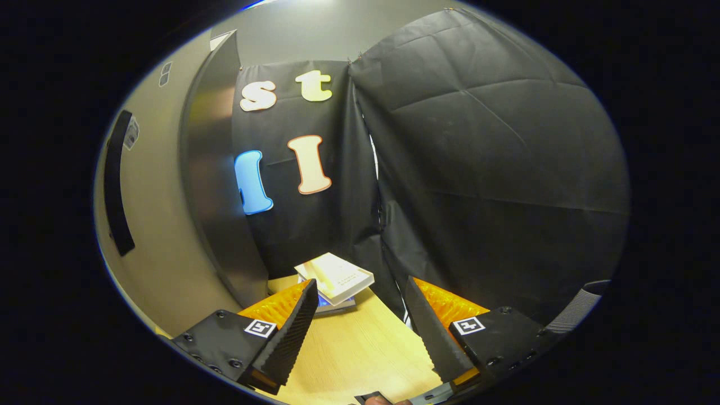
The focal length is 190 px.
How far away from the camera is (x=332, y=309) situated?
18.37 inches

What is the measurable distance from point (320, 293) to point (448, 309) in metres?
0.480

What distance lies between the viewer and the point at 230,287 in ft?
0.813

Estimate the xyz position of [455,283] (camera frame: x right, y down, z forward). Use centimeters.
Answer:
(37.9, 34.7, 57.9)

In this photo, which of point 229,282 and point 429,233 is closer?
point 229,282

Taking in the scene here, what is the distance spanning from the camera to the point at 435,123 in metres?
0.476

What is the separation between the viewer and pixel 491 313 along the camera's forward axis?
2.41 inches

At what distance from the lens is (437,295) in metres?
0.103

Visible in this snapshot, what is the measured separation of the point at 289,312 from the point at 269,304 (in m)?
0.018

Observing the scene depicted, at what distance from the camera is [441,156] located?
50.7cm

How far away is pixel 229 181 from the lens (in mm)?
404

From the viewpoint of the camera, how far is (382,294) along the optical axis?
2.850ft

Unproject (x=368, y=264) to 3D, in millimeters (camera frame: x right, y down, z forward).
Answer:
(41, 349, 898)

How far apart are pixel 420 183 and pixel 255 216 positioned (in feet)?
2.254

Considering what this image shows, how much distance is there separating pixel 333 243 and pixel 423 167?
592 mm

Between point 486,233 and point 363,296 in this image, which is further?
point 363,296

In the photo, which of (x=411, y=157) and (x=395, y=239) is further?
(x=395, y=239)
